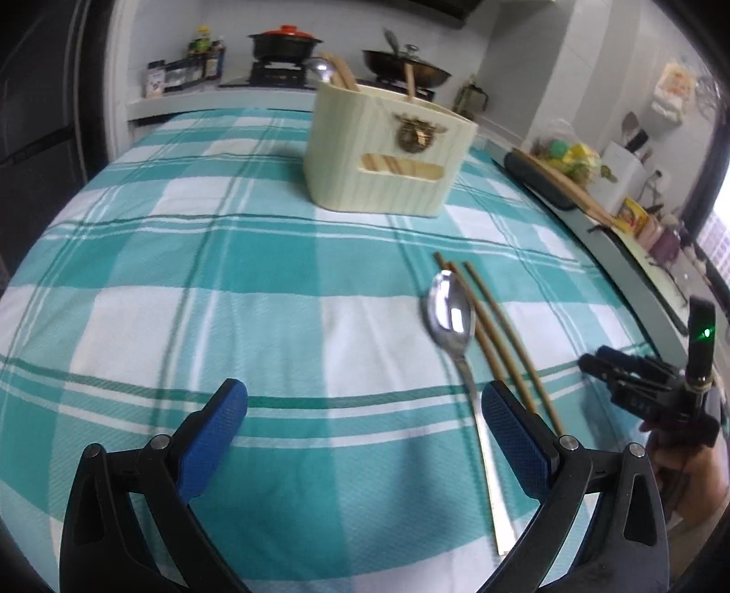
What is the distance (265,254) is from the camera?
8.20 inches

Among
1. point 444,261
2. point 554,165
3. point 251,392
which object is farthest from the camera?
point 554,165

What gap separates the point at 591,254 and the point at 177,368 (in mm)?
649

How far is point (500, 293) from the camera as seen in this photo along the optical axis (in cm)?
24.7

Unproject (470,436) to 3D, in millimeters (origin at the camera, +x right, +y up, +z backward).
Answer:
(64, -80, -144)

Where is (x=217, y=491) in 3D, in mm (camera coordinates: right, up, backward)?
(-68, -88, -97)

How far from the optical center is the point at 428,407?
15.3 centimetres

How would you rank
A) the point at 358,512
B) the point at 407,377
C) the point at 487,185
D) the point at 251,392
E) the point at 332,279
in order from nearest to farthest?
the point at 358,512 → the point at 251,392 → the point at 407,377 → the point at 332,279 → the point at 487,185

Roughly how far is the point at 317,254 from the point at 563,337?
0.249 meters

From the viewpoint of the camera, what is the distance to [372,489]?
11.6cm

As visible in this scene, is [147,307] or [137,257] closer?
[147,307]

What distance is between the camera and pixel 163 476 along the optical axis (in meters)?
0.048

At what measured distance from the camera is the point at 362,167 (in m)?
0.243

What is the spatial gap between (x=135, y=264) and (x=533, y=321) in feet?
1.155

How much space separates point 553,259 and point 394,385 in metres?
0.338

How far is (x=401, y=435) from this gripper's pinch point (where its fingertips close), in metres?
0.044

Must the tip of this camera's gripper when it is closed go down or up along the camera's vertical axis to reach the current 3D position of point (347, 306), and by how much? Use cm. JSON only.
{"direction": "up", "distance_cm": 3.2}

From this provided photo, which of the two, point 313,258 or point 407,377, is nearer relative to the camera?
point 407,377

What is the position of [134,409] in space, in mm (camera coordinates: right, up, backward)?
(-123, -58, -107)

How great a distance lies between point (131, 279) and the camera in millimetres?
158

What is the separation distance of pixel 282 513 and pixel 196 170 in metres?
0.365

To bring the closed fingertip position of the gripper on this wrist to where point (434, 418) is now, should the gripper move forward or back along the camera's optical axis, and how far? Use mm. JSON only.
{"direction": "forward", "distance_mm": 18}

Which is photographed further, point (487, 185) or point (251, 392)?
point (487, 185)

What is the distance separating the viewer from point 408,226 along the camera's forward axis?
286 millimetres

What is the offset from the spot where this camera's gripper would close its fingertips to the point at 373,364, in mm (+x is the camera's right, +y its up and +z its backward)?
(7, -3, -36)

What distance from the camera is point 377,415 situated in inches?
5.70

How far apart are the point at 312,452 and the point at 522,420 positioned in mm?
97
